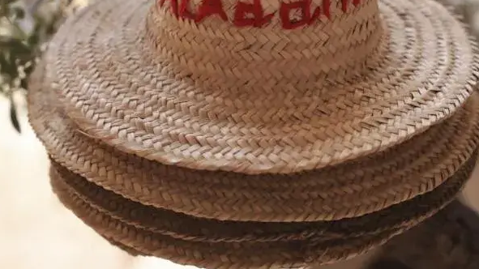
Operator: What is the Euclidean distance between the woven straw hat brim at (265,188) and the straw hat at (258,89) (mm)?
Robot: Just about 83 millimeters.
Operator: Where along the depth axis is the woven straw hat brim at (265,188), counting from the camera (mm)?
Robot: About 804 millimeters from the camera.
